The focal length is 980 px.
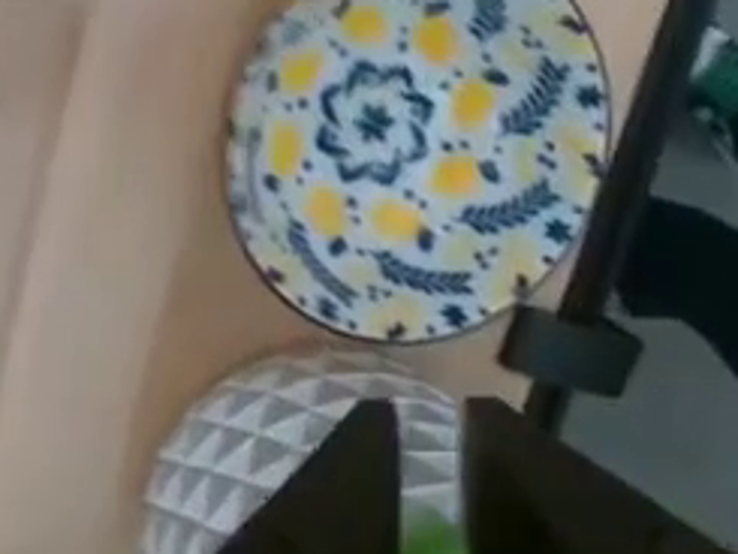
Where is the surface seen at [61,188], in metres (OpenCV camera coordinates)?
(-0.096, -0.028, 0.303)

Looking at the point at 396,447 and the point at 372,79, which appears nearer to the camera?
the point at 396,447

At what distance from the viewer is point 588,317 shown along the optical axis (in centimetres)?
38.8

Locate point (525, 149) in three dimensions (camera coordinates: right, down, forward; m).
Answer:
(0.051, -0.042, 0.321)

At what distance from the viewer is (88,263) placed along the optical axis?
313 millimetres

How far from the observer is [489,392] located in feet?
1.256

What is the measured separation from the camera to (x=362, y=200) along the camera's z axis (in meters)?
0.326

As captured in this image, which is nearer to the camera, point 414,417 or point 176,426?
point 414,417

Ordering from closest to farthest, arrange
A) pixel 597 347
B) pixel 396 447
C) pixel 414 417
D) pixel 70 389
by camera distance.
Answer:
1. pixel 396 447
2. pixel 414 417
3. pixel 70 389
4. pixel 597 347

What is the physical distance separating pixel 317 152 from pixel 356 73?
0.092 ft

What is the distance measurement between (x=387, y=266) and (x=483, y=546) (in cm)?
22.8

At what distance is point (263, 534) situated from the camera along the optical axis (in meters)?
0.072

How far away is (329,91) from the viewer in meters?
0.310

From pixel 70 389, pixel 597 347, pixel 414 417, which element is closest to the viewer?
pixel 414 417

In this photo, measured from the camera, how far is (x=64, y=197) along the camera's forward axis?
0.304 meters

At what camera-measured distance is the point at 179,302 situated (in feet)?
1.076

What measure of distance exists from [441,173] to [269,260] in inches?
3.13

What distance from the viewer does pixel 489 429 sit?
96mm

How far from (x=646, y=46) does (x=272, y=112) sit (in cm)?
15.1

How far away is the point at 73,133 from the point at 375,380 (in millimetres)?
121

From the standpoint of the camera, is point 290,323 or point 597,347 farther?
point 597,347

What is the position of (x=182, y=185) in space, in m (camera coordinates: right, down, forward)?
(-0.061, -0.030, 0.316)

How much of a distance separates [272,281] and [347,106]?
0.231 ft
